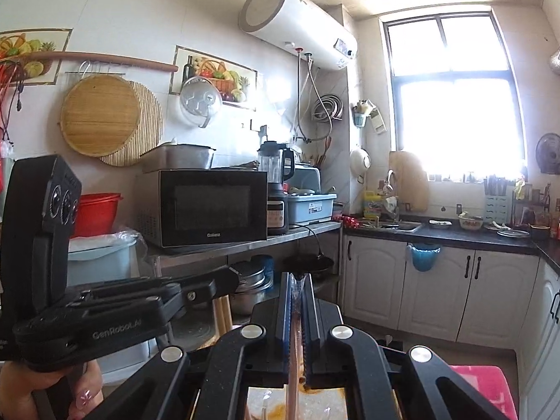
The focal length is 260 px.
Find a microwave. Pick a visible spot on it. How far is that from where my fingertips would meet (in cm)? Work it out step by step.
Where the fingertips would meet: at (297, 289), depth ≈ 12.9 cm
Microwave: at (183, 206), depth ≈ 79.4 cm
Ahead = object depth − fingertip depth = 79.4 − 12.9 = 66.5 cm
Right of the fingertips ≈ -37.3 cm
Down from the fingertips ≈ -7.7 cm
Straight-line distance = √(ahead² + right² + down²) = √(66.5² + (-37.3)² + (-7.7)²) = 76.6 cm
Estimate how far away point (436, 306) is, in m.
1.275
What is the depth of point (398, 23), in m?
1.773
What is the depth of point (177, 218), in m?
0.787
